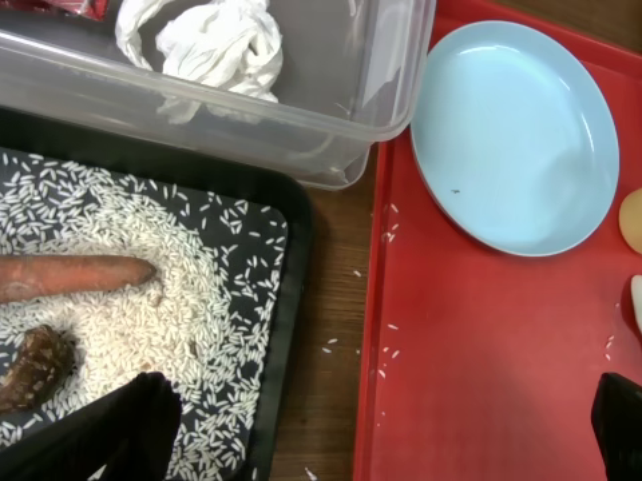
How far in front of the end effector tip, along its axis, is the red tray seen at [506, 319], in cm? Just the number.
19.1
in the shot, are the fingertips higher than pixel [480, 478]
yes
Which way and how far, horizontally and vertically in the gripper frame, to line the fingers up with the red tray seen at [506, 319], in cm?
8.9 to the right, 12.0 down
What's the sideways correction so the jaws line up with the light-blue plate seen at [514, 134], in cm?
10.2 to the right
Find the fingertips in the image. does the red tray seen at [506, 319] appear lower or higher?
higher
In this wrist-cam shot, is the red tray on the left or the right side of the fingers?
right
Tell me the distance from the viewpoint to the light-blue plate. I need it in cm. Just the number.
34.3
